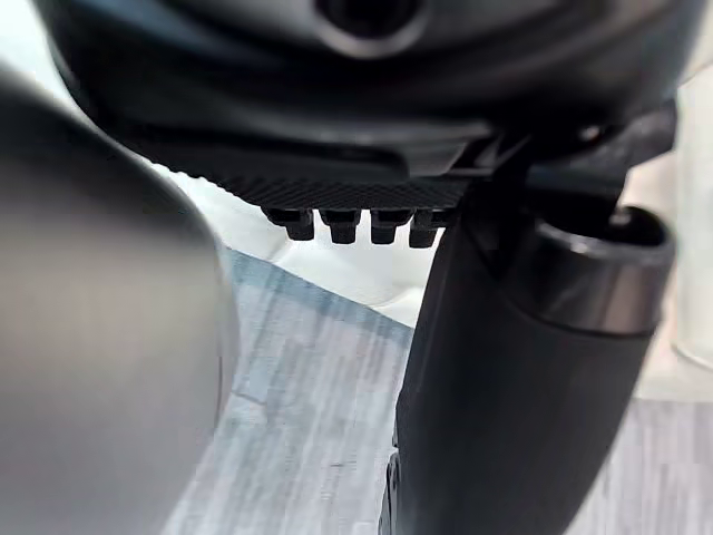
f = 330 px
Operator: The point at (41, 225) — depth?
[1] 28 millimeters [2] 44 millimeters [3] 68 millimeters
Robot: [3]
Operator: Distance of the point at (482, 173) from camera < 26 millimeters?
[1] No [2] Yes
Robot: [1]
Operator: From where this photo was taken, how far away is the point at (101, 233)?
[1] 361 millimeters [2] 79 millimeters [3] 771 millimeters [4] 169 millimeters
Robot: [2]
